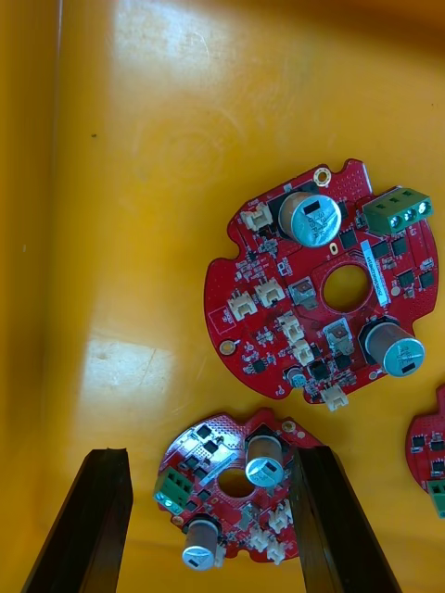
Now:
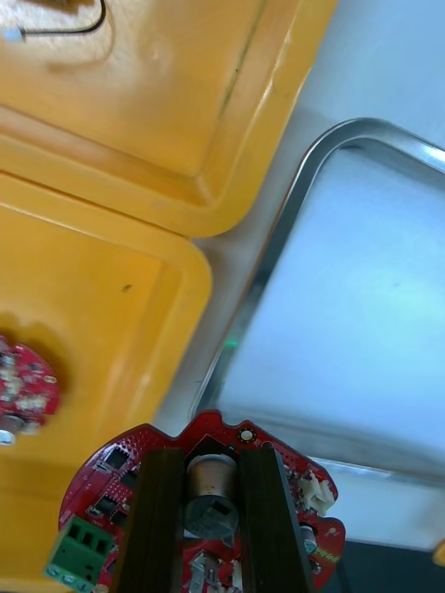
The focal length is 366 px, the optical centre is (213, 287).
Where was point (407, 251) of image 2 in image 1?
out of view
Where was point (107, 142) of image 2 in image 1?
out of view
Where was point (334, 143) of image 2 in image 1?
out of view
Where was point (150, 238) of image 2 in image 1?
out of view
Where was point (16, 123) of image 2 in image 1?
out of view
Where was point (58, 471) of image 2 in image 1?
out of view
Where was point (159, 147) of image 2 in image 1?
out of view
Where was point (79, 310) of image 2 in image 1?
out of view
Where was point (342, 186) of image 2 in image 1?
out of view
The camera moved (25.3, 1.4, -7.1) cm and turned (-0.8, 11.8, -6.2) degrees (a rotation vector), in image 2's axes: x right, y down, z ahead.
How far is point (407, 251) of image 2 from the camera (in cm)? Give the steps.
In image 1: out of view, so can't triangulate
Depth ~ 26.7 cm
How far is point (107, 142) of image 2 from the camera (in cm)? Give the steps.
In image 1: out of view, so can't triangulate
Depth ~ 21.4 cm
